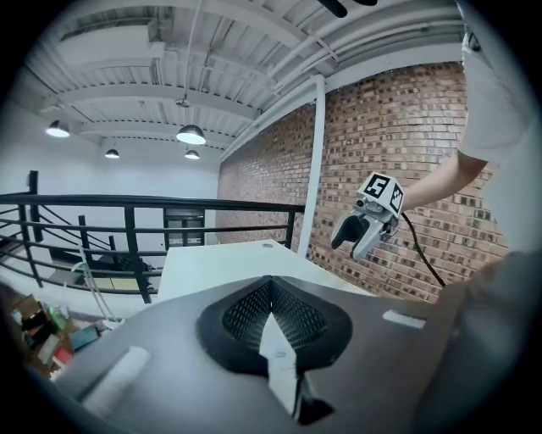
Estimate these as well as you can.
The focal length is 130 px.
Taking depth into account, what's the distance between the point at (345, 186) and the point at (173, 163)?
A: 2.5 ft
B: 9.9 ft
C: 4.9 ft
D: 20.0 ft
D
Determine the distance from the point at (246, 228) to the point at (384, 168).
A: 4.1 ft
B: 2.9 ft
A
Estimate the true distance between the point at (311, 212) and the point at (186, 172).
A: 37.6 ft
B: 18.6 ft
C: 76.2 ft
B
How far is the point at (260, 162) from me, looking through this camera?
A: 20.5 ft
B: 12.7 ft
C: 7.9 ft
C
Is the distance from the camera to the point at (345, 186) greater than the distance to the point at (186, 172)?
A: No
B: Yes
A
